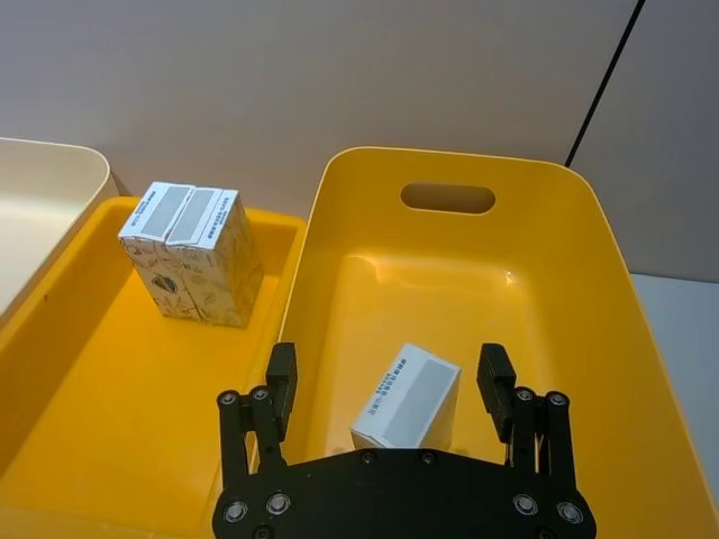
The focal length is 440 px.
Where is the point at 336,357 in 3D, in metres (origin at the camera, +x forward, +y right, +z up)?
(0.363, -0.020, -0.072)

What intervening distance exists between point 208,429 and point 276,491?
233 millimetres

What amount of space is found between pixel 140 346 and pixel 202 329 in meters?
0.050

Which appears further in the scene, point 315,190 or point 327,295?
point 315,190

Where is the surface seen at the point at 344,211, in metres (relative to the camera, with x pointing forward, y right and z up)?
(0.383, -0.015, 0.050)

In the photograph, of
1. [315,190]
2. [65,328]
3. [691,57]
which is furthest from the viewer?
[315,190]

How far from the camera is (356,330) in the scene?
38.0 centimetres

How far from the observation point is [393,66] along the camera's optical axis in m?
0.313

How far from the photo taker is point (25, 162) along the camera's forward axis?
41.9 cm

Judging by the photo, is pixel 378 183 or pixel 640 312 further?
pixel 378 183

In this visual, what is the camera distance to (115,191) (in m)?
0.392

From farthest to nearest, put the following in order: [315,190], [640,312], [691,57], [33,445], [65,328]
[315,190]
[65,328]
[33,445]
[691,57]
[640,312]

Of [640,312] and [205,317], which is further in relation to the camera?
[205,317]

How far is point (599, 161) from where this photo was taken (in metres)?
0.347

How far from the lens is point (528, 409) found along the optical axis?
0.143 m

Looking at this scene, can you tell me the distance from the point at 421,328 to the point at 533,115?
0.191 metres

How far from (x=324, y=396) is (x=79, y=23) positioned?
330 millimetres

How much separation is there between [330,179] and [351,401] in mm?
173

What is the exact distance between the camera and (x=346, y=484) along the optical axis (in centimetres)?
11.1

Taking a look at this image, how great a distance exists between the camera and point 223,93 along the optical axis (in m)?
0.347

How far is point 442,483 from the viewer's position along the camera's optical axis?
0.111 metres

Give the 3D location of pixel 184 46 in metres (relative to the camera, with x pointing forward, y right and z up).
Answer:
(0.322, -0.130, 0.164)

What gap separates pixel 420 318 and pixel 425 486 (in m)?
0.282
